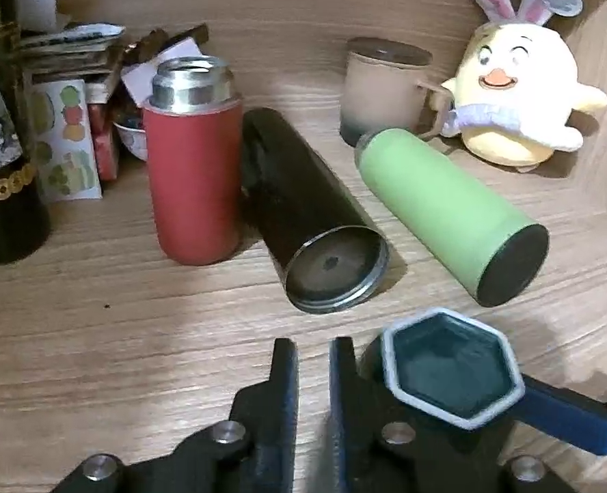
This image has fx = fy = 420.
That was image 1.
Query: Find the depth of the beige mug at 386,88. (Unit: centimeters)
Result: 39.2 cm from the camera.
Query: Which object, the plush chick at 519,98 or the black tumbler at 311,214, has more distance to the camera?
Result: The plush chick is deeper.
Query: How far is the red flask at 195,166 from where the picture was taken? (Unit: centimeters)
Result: It's about 23.0 cm away.
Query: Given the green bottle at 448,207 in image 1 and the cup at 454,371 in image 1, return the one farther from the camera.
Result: I'd go with the green bottle.
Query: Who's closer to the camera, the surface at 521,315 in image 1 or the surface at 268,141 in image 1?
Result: The closer one is the surface at 521,315 in image 1.
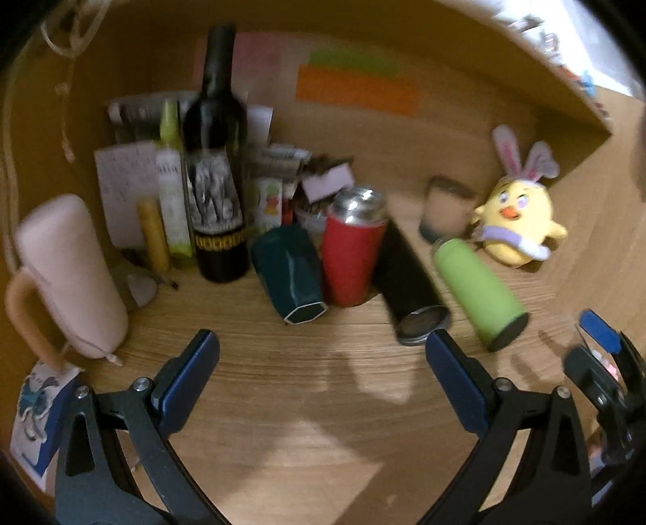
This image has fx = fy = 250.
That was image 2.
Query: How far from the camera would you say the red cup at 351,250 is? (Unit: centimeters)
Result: Its depth is about 23.6 cm.
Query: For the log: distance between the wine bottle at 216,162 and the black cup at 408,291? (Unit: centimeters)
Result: That's roughly 22.4 cm.
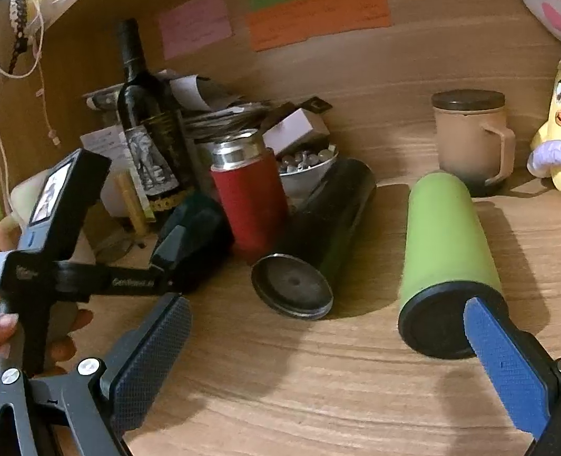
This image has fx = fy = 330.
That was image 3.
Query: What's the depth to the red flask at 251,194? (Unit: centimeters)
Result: That's 28.5 cm.
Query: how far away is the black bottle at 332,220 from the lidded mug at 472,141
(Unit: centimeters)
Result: Around 18.1 cm.
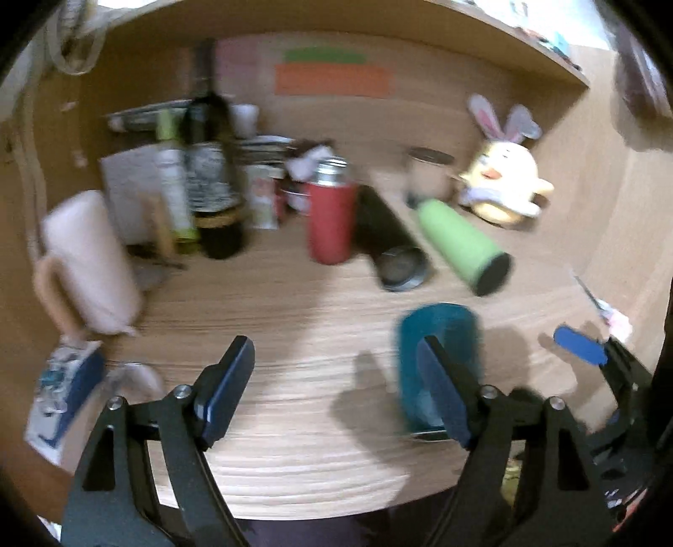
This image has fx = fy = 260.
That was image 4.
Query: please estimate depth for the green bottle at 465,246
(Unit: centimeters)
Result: I'd estimate 28.8 cm.
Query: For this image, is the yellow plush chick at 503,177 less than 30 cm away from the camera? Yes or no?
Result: No.
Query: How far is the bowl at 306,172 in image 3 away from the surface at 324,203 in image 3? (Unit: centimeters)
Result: About 11.6 cm apart.
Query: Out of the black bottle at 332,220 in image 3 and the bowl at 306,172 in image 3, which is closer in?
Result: The black bottle is closer.
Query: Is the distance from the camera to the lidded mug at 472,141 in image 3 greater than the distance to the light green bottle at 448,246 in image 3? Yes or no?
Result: Yes.
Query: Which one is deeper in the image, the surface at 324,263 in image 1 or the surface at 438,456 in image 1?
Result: That's the surface at 324,263 in image 1.
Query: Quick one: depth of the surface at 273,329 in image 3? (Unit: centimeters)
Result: That's 24.6 cm.
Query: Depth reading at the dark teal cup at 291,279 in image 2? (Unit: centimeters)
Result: Around 23.2 cm.
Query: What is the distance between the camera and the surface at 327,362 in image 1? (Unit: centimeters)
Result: Close to 22.1 cm.
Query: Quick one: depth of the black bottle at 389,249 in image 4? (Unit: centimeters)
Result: Estimated at 26.9 cm.
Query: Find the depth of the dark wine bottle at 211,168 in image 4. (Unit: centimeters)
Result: That's 25.6 cm.
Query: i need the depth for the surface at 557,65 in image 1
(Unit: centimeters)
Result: About 36.5 cm from the camera.
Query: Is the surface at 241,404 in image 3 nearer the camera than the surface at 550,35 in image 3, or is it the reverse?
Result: The surface at 241,404 in image 3.
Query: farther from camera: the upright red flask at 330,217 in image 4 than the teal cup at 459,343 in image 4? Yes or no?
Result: Yes.
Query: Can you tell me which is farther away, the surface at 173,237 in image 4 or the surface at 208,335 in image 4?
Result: It would be the surface at 173,237 in image 4.
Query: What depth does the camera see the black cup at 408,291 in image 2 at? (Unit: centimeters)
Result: Close to 23.5 cm.
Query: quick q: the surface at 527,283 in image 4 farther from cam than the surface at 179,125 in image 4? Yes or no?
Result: Yes.
